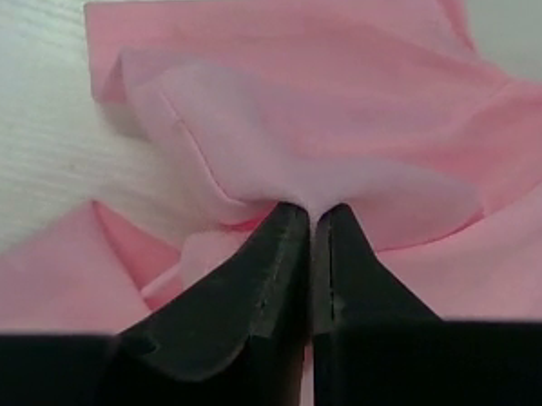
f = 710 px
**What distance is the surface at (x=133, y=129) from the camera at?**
11.1 in.

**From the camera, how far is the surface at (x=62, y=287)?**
10.5 in.

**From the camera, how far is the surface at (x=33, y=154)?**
10.9 in.

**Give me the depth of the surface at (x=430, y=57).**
11.2 in.

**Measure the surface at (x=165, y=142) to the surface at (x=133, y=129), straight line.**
1.1 in.

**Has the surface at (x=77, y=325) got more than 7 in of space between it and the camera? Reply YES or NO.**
YES.

